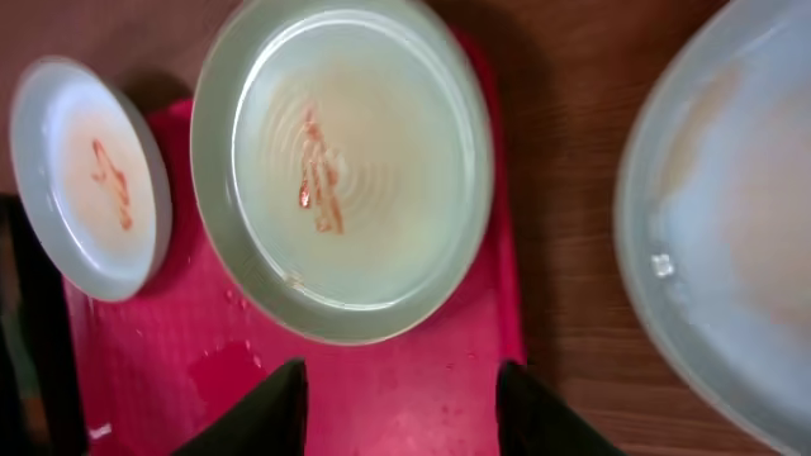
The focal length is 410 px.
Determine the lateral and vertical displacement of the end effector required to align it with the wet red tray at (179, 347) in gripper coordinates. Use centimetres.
17.1 cm to the left; 14.3 cm down.
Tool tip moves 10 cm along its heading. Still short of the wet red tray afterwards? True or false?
True.
